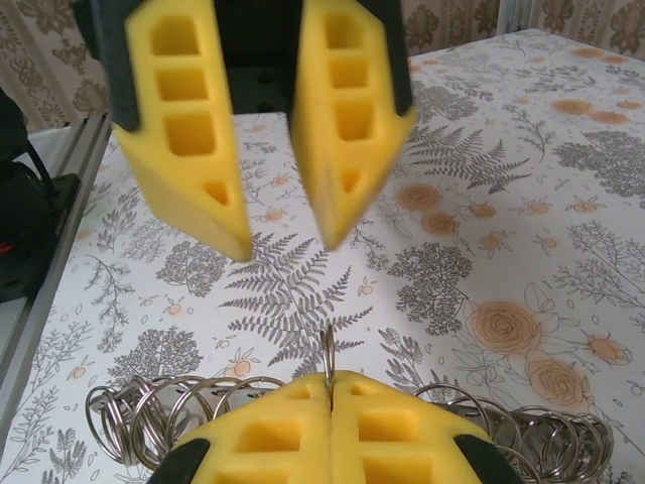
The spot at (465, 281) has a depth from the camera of 274 mm.
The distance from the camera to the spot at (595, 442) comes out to 174 mm.
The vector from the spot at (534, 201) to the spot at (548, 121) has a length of 152 mm.
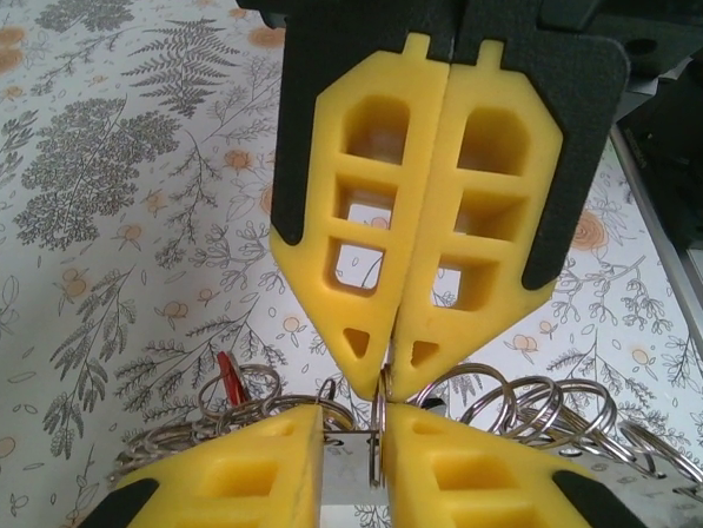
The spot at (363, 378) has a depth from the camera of 87 mm.
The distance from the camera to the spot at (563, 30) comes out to 66 mm.
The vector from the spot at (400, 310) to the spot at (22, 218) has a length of 311 mm.
